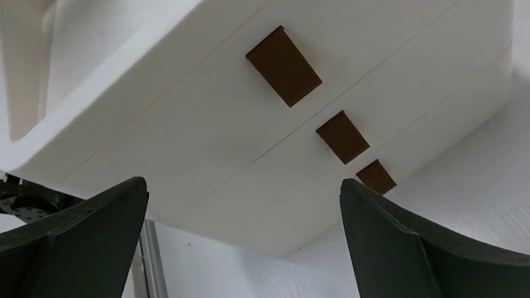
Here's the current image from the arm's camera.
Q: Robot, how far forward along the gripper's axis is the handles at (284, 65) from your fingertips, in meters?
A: Approximately 0.04 meters.
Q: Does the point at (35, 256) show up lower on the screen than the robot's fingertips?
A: Yes.
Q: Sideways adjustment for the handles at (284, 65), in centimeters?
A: It comes to 2 centimeters to the right.
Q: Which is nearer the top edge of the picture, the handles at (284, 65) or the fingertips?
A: The handles at (284, 65) is nearer the top of the picture than the fingertips.
